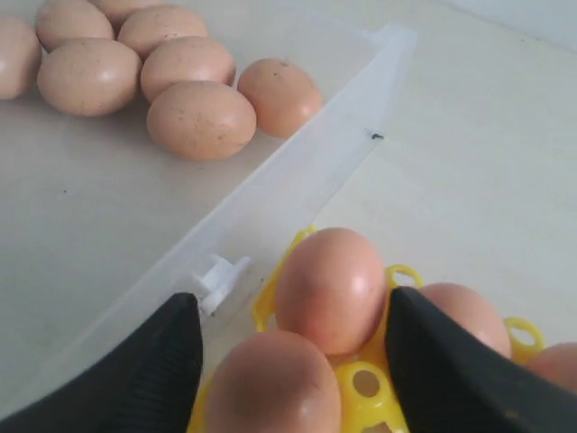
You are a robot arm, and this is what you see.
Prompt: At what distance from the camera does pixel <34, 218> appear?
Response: The camera is separated from pixel <34, 218> by 23.3 centimeters.

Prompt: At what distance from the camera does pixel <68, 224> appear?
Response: The camera is separated from pixel <68, 224> by 23.3 centimeters.

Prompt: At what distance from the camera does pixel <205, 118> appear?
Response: The camera is separated from pixel <205, 118> by 22.6 centimeters.

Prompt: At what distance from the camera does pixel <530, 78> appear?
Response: The camera is separated from pixel <530, 78> by 35.9 centimeters.

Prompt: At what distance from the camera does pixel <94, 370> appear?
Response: The camera is separated from pixel <94, 370> by 8.1 centimeters.

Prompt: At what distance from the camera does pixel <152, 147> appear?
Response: The camera is separated from pixel <152, 147> by 27.2 centimeters.

